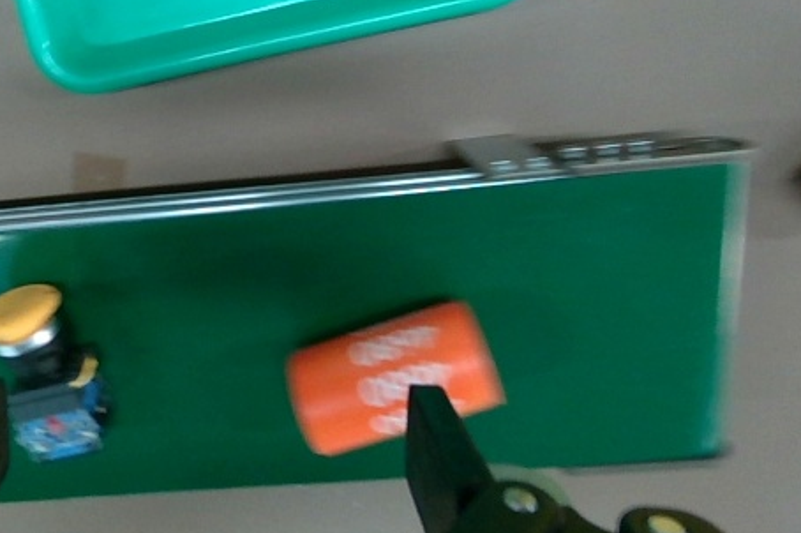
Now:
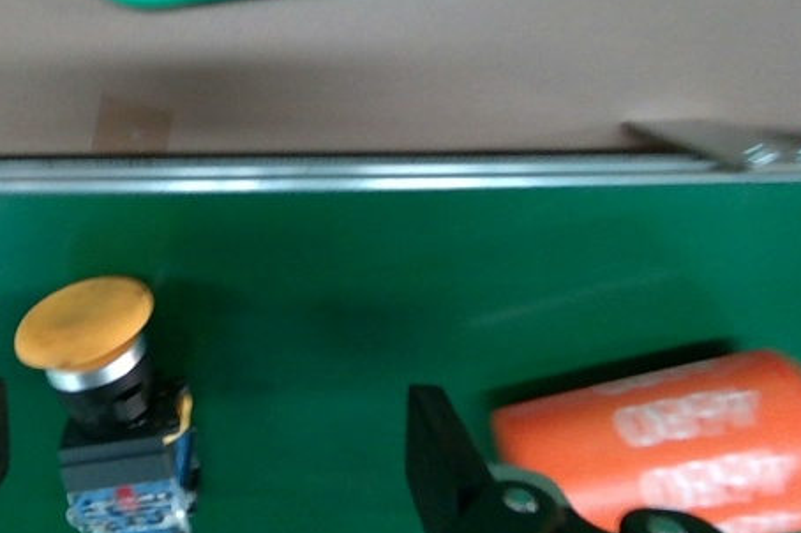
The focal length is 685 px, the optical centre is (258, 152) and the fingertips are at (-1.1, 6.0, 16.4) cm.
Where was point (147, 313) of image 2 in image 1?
[56, 304]
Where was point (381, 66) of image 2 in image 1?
[270, 117]
